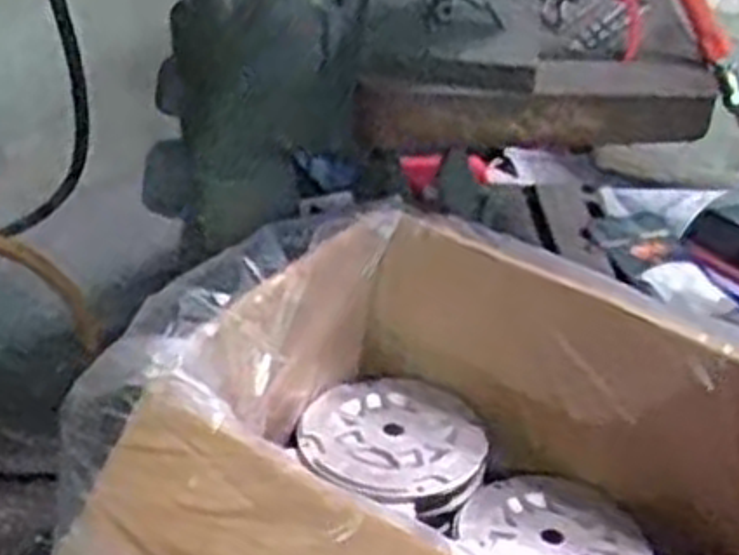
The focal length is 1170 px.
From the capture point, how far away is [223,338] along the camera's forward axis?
29.77 inches

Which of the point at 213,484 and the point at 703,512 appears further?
the point at 703,512

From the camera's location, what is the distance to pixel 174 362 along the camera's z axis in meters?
0.706

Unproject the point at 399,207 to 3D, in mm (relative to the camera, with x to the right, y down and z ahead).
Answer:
(22, -52, 874)

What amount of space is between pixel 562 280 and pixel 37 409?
0.456 meters

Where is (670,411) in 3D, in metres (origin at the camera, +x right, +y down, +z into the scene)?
(0.205, 0.091, 0.787)

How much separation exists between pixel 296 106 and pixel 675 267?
16.11 inches

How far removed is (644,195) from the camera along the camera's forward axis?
1.165 meters

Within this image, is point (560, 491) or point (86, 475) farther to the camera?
point (560, 491)

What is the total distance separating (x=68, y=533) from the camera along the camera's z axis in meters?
0.691

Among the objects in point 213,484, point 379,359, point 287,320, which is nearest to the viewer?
point 213,484

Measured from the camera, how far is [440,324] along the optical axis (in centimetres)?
89.4

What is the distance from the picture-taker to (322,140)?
2.963ft

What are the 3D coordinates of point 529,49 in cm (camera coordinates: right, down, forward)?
(11.5, -16.4, 84.5)

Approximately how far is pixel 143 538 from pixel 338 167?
35.8 centimetres

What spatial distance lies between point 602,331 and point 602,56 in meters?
0.206

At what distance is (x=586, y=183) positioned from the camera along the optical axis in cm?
116.9

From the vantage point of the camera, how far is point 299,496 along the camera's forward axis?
63.9 cm

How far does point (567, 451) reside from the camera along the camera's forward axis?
0.867 metres

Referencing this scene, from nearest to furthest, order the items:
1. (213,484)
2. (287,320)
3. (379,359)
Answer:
(213,484)
(287,320)
(379,359)

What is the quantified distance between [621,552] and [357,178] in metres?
0.347

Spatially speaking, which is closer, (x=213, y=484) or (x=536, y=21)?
(x=213, y=484)

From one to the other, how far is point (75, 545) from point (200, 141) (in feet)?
1.225
